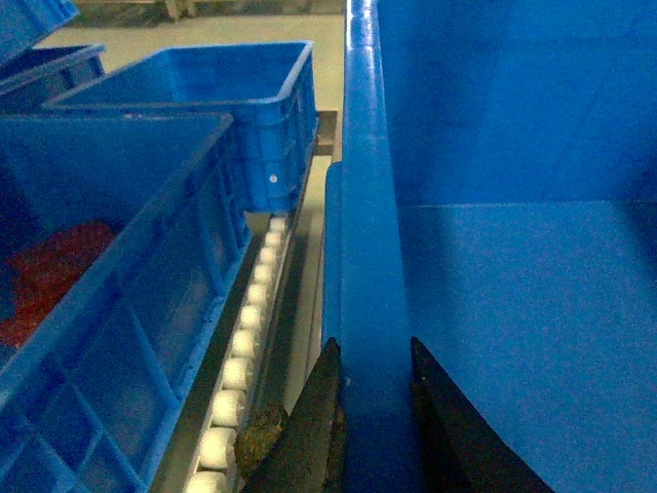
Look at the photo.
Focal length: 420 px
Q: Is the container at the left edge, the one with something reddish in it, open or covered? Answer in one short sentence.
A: It is open at the top.
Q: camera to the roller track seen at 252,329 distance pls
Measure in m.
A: 0.442 m
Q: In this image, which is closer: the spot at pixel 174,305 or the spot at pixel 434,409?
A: The spot at pixel 434,409
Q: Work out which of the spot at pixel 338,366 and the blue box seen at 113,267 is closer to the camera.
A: The spot at pixel 338,366
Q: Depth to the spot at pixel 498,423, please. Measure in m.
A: 0.229 m
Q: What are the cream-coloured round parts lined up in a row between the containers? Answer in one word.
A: Rollers
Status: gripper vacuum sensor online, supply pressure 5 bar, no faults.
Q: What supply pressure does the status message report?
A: 5 bar
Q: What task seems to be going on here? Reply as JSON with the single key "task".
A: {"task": "picking items from storage containers"}
